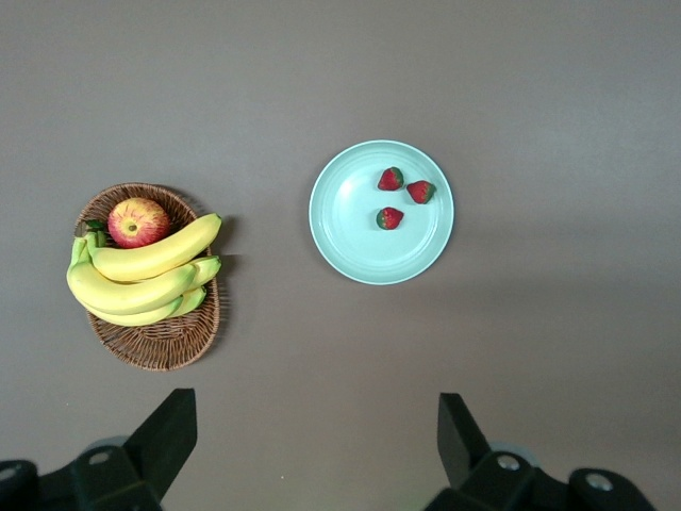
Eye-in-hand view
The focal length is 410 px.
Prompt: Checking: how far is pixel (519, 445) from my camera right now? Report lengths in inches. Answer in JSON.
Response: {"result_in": 25.2}

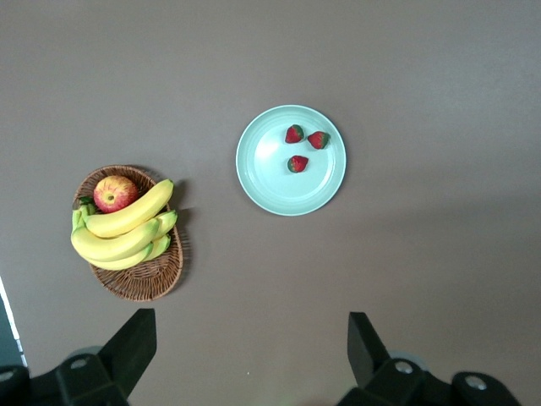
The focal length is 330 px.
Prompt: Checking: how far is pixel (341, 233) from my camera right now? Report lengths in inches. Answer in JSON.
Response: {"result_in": 24.7}

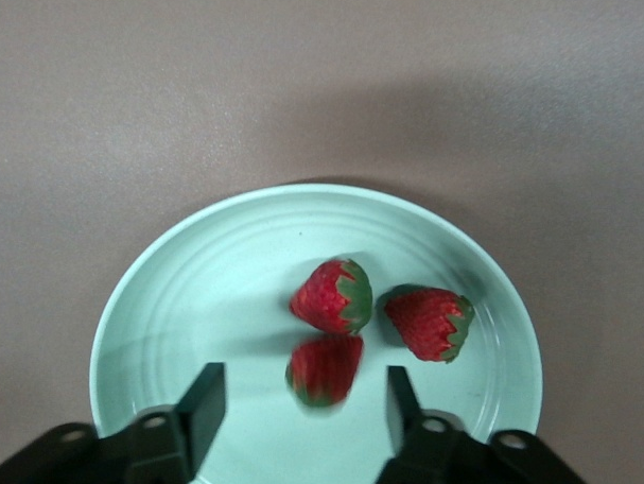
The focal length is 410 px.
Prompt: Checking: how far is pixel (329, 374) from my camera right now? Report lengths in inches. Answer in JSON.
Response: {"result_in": 6.7}

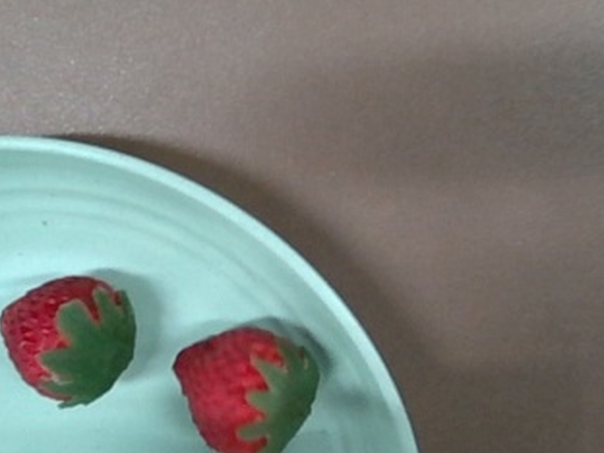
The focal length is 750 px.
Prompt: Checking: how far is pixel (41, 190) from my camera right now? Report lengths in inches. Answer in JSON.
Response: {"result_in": 7.3}

